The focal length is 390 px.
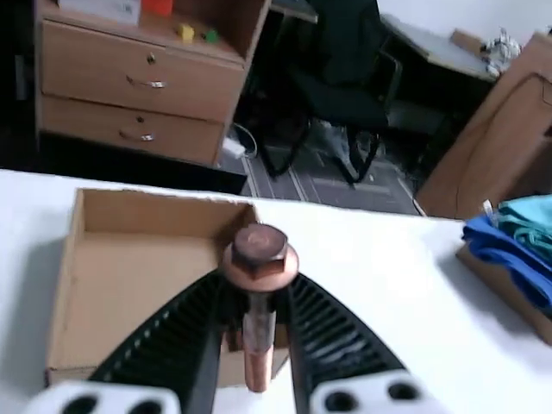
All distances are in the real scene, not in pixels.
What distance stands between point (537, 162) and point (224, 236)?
1.71 m

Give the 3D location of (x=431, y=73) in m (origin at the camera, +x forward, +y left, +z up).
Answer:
(2.188, -0.867, 0.743)

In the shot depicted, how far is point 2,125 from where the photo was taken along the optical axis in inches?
54.22

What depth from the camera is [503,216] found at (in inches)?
19.58

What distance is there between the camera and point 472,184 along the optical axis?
182.8 cm

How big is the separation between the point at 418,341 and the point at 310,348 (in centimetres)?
34.1

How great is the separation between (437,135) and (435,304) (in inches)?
80.83

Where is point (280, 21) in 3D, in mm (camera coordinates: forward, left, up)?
(1732, -18, 818)

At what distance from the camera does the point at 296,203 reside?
1.601ft

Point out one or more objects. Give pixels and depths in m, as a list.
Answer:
- bolt (256,258): 0.111 m

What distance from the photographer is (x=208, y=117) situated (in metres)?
1.19

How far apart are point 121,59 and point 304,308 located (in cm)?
107.8

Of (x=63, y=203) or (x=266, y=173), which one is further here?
(x=266, y=173)

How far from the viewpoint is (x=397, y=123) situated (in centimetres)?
252.7

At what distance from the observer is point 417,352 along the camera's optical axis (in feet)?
1.24

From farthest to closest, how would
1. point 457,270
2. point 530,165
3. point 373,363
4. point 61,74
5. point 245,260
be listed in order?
1. point 530,165
2. point 61,74
3. point 457,270
4. point 245,260
5. point 373,363

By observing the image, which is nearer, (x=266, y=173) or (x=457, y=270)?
(x=457, y=270)

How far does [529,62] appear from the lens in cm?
158.5
